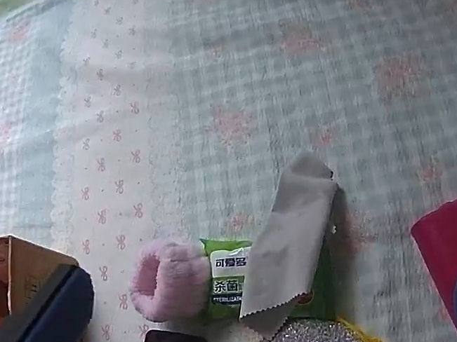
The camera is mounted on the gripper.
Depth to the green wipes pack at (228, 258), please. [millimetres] 341
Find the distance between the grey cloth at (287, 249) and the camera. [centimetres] 31.8
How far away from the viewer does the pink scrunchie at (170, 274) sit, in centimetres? 31.9
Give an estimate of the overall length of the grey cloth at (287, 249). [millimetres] 159
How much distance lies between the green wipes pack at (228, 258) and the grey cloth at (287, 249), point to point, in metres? 0.054
